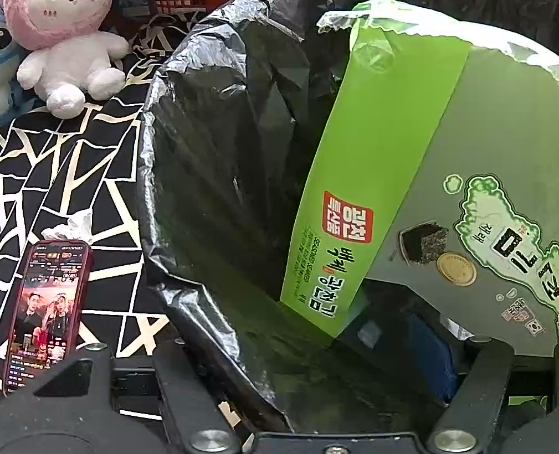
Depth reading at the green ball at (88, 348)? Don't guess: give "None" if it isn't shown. None
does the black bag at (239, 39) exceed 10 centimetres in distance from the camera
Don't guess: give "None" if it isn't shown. Yes.
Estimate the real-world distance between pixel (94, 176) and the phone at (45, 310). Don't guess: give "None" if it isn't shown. About 16.3 centimetres.
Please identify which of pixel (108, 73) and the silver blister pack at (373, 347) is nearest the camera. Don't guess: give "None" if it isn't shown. None
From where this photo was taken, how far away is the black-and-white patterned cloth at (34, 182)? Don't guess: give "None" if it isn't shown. About 44.1 centimetres.
